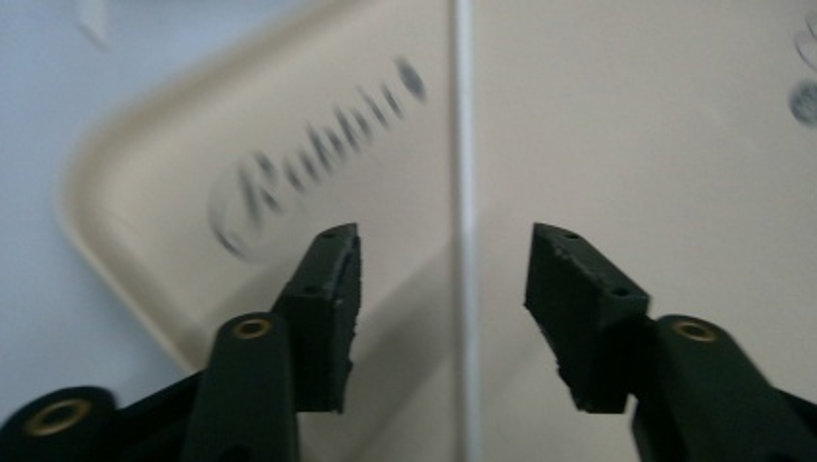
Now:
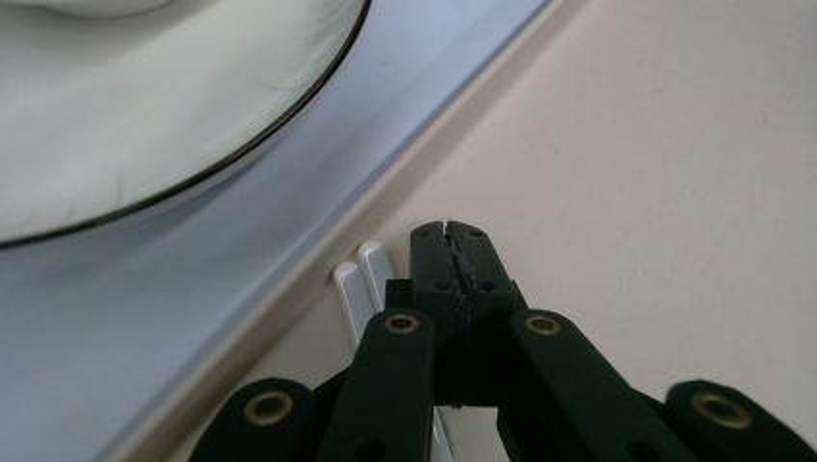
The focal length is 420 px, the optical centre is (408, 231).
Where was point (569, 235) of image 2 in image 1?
[512, 18]
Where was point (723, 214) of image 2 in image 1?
[619, 24]
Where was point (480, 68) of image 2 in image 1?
out of view
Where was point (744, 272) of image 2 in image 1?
[628, 53]
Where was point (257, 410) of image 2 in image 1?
on the gripper
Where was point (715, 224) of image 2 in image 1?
[613, 28]
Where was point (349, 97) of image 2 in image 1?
out of view
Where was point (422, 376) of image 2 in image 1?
on the gripper
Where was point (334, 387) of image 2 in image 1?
on the gripper
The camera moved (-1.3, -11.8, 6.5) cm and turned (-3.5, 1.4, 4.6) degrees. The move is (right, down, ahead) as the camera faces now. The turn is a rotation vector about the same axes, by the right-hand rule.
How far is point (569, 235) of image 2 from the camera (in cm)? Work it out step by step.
Match in image 1: (512, 18)
Lens distortion: small
Corrected for the turn = (512, 18) rotated by (3.5, -1.4, -4.6) degrees = (486, -22)
Disparity in y = -22 - 235 = -257 px
Pixels from centre = -22 - 231 = -253 px
Depth = (focal length * move down - pixels from centre * move ahead) / disparity = (420 * (-11.8) - (-253) * 6.5) / (-257) = (-4956 - (-1644.5)) / (-257) = -3311.5 / (-257) = 12.9 cm
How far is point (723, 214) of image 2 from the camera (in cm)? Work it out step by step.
Match in image 1: (619, 24)
Lens distortion: small
Corrected for the turn = (619, 24) rotated by (3.5, -1.4, -4.6) degrees = (595, -23)
Disparity in y = -23 - 214 = -237 px
Pixels from centre = -23 - 231 = -254 px
Depth = (focal length * move down - pixels from centre * move ahead) / disparity = (420 * (-11.8) - (-254) * 6.5) / (-237) = (-4956 - (-1651)) / (-237) = -3305 / (-237) = 13.9 cm
